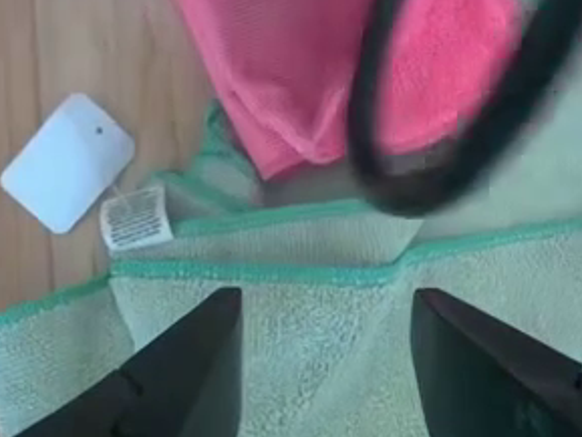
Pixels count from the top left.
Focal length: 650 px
Range to the spot at x=5, y=11? Answer in centimetres. Just the number.

26.6

What is the distance between the camera and the spot at x=103, y=431? Answer in centimetres. Just the number.

6.0

How long would a straight line from the spot at x=150, y=19 to the spot at x=319, y=260 be? Answer in centimetres. Just the number.

12.7

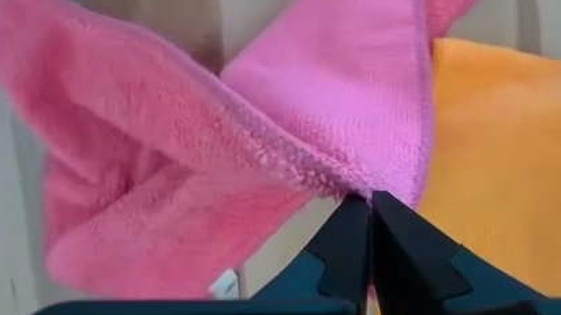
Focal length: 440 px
Range to the spot at x=535, y=247? Answer in centimetres. Just the number.

26.6

What is the distance between the camera and the spot at x=527, y=187? Answer in centimetres. Just the number.

25.3

How long would a straight line from the spot at x=34, y=248 to the spot at x=414, y=285 be? Answer in centimetres. Just the number.

28.5

